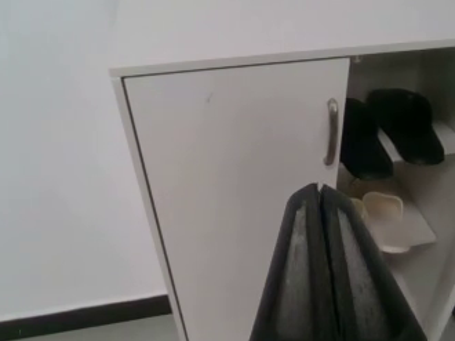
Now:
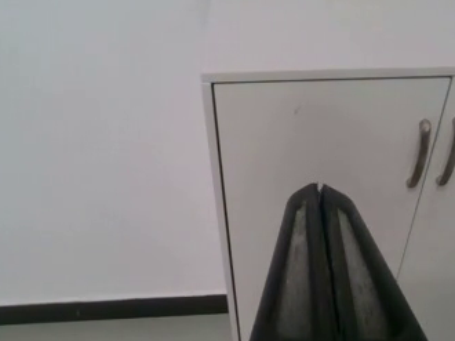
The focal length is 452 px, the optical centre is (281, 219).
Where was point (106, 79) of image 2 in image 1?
[21, 85]
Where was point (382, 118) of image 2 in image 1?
[291, 100]
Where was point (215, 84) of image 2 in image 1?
[125, 78]
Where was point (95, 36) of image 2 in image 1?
[4, 42]
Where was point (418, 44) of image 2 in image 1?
[318, 30]
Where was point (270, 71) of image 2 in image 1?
[178, 62]
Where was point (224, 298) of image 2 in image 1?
[165, 299]
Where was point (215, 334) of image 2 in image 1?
[165, 334]
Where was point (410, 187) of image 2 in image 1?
[327, 164]
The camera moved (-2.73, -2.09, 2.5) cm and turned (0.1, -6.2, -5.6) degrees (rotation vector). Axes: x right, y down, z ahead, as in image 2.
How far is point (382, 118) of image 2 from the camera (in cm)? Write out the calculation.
Match in image 1: (291, 100)
Lens distortion: small
Corrected for the turn = (291, 100) rotated by (-0.1, 6.2, 5.6) degrees = (352, 104)
Disparity in x = 352 - 382 = -30 px
Pixels from centre = 352 - 281 = 71 px
Depth = (focal length * move right - pixels from centre * move ahead) / disparity = (452 * (-2.73) - 71 * 2.5) / (-30) = (-1233.96 - 177.5) / (-30) = -1411.46 / (-30) = 47.0 cm
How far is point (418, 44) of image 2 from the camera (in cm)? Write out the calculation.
Match in image 1: (318, 30)
Lens distortion: small
Corrected for the turn = (318, 30) rotated by (-0.1, 6.2, 5.6) degrees = (386, 35)
Disparity in x = 386 - 418 = -32 px
Pixels from centre = 386 - 281 = 105 px
Depth = (focal length * move right - pixels from centre * move ahead) / disparity = (452 * (-2.73) - 105 * 2.5) / (-32) = (-1233.96 - 262.5) / (-32) = -1496.46 / (-32) = 46.8 cm
